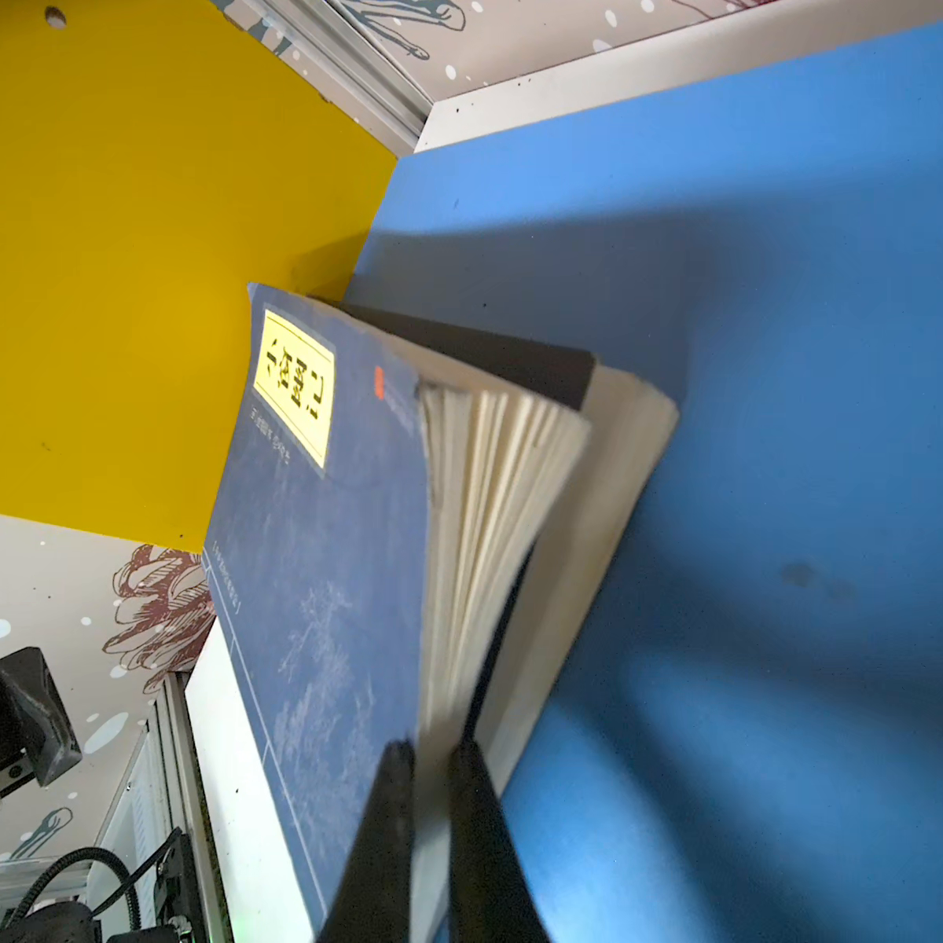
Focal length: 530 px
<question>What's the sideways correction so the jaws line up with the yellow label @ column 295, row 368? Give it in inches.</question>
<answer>Left: 1.7 in</answer>
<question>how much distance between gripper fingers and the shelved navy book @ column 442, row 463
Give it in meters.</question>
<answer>Approx. 0.052 m</answer>
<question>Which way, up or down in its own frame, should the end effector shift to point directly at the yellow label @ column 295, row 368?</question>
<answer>Up</answer>
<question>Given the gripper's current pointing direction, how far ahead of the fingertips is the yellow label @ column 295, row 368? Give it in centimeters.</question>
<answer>Approx. 11.3 cm</answer>
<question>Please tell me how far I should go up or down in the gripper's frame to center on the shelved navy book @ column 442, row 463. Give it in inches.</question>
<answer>Up: 2.0 in</answer>
